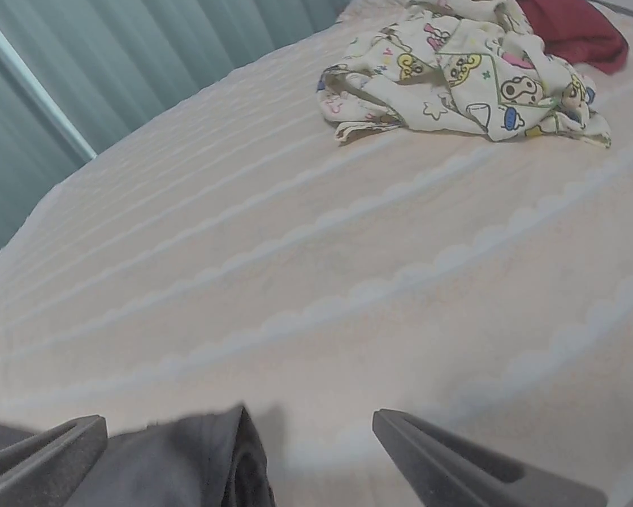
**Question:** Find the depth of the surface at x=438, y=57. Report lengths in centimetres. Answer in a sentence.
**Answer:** Looking through the camera, the surface at x=438, y=57 is about 28.0 centimetres away.

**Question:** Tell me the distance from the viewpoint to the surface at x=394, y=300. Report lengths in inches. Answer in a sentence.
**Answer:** Along the camera's viewing axis, the surface at x=394, y=300 is 6.8 inches out.

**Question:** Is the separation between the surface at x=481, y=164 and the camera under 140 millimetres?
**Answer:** No.

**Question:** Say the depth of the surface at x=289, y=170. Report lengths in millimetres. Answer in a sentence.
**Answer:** The surface at x=289, y=170 has a depth from the camera of 307 millimetres.

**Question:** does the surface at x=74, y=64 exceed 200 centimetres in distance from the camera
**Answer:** No.

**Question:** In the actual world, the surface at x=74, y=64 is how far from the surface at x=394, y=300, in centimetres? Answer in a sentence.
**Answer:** Measured point to point, the surface at x=74, y=64 and the surface at x=394, y=300 are 158.3 centimetres apart.

